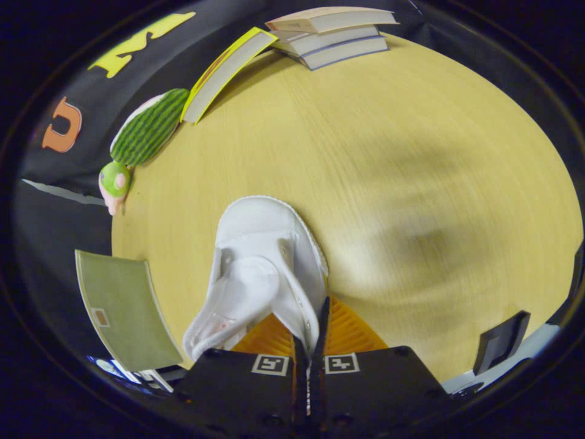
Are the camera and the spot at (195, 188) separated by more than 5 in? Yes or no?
Yes.
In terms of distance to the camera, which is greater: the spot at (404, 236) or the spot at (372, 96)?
The spot at (372, 96) sits farther back.
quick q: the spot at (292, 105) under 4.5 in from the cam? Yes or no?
No.
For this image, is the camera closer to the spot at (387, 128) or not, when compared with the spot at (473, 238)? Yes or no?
No.
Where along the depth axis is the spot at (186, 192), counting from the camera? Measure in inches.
It's roughly 11.5 in from the lens.
